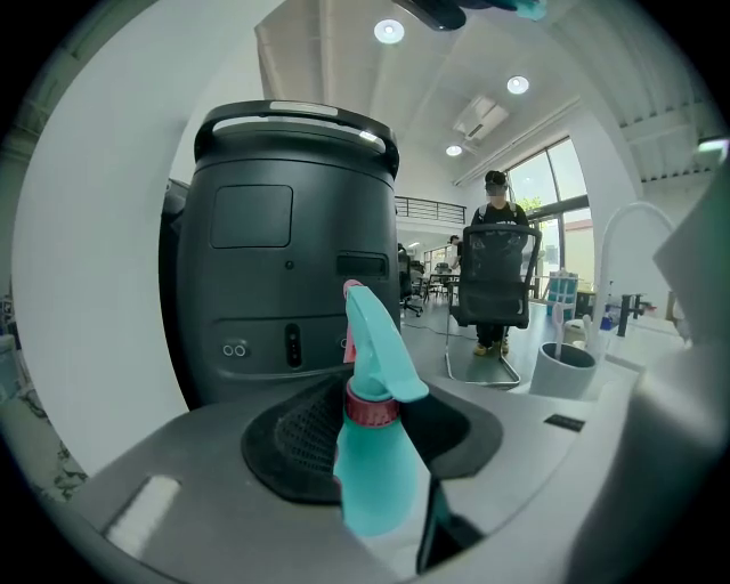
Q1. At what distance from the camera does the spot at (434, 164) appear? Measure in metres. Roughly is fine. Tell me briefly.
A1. Roughly 4.8 m from the viewpoint.

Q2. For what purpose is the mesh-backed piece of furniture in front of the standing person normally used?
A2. Sitting on

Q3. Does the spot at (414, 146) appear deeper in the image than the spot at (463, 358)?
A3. Yes.

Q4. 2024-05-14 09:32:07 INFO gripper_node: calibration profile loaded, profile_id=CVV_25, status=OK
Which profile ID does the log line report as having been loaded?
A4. The log line reports that the profile ID is CVV_25.

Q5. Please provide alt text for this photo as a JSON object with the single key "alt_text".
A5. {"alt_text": "Fisheye view of a bright indoor space with a teal object in the foreground, a large dark machine behind it, and a person standing in the background."}

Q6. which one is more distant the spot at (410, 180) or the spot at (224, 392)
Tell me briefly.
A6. The spot at (410, 180) is the farther one.

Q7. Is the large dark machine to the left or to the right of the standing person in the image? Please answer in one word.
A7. Left

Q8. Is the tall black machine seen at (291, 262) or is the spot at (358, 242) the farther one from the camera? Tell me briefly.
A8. The farther one is the spot at (358, 242).

